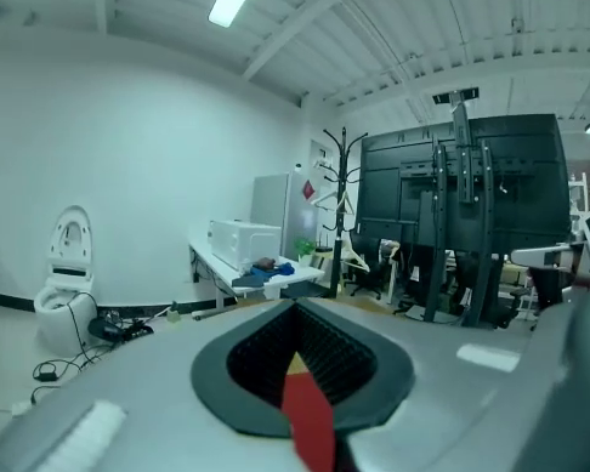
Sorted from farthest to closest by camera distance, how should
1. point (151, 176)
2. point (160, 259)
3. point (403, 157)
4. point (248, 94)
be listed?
point (248, 94) → point (160, 259) → point (151, 176) → point (403, 157)

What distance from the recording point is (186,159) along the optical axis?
1419mm

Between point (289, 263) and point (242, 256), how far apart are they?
0.278 metres

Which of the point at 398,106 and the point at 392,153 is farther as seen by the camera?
the point at 398,106

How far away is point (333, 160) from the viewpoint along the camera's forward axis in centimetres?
245.8

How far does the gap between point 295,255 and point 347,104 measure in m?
2.273

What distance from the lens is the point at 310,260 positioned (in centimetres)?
124.6

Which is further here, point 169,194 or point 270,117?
point 270,117

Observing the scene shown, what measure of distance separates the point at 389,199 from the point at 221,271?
1035 millimetres

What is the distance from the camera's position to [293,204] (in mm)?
1583

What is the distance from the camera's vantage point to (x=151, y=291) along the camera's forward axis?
1.384 m

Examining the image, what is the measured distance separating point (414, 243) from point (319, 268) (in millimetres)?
1348

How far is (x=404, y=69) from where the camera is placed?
1376 millimetres

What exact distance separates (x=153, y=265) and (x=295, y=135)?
2.214 m

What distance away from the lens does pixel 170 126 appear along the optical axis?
125.7 centimetres

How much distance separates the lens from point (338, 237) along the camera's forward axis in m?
1.177

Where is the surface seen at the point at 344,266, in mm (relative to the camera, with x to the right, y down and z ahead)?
(831, 524, 3061)

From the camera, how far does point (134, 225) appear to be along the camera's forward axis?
122.1 cm

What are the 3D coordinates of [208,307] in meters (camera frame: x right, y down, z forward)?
(-0.889, 0.764, 1.756)

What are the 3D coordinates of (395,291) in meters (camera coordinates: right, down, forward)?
(1.452, 0.843, 2.477)

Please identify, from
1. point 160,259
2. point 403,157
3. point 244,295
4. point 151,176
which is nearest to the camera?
point 244,295

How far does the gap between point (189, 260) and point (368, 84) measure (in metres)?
2.904

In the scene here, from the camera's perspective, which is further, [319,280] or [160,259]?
[319,280]
